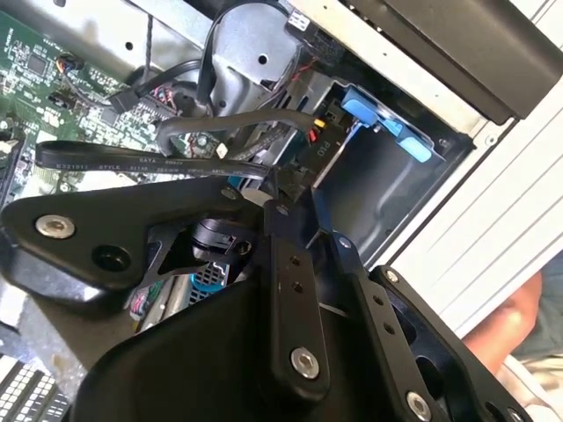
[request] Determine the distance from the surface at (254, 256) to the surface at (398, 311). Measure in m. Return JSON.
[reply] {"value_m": 0.047}
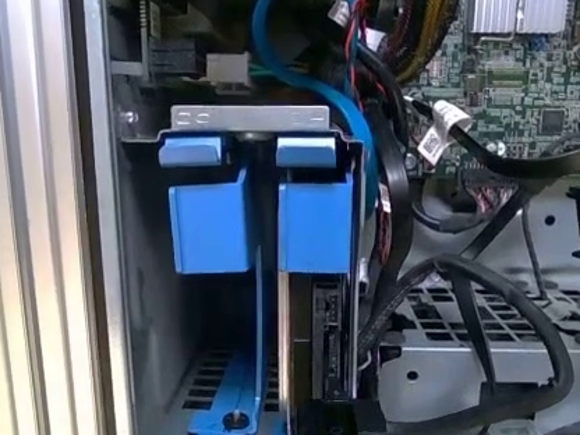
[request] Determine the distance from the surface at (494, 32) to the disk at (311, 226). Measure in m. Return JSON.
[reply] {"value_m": 0.173}
